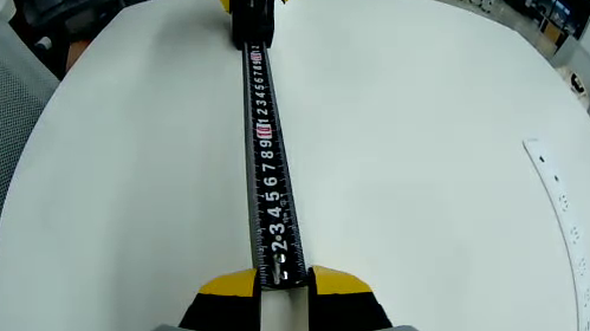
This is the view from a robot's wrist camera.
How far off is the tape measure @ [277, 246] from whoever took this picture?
The camera is 4.9 inches from the tape measure @ [277, 246].
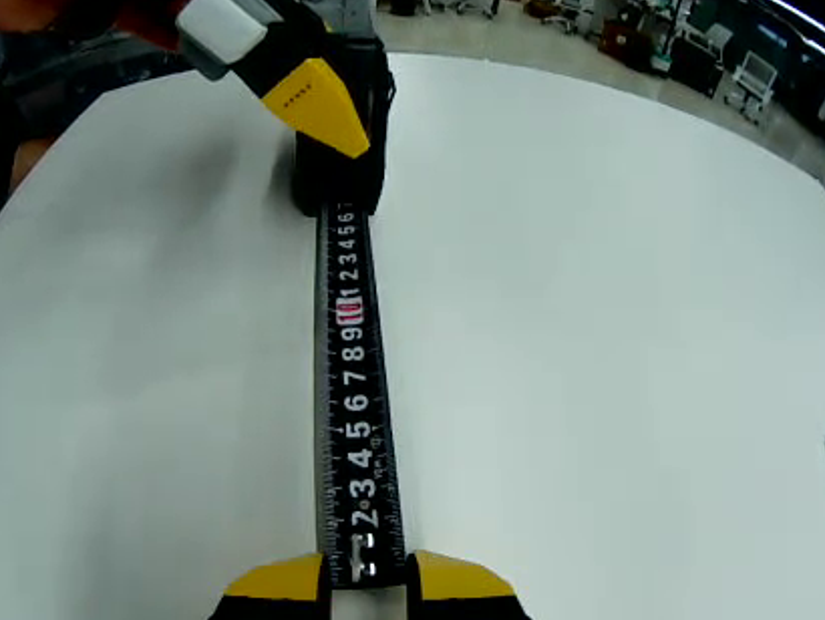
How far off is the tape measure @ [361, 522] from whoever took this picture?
The camera is 4.5 inches from the tape measure @ [361, 522].
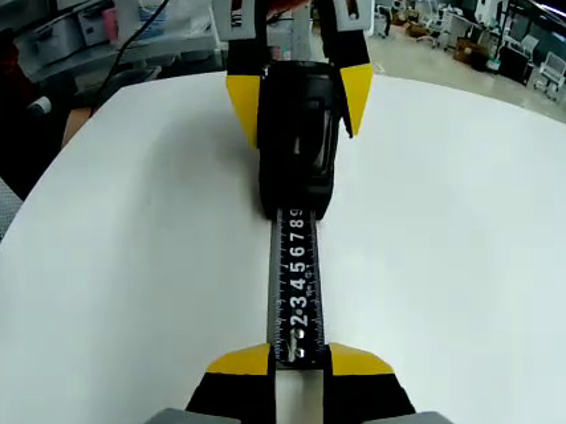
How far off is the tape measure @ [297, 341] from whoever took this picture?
The camera is 4.7 inches from the tape measure @ [297, 341].
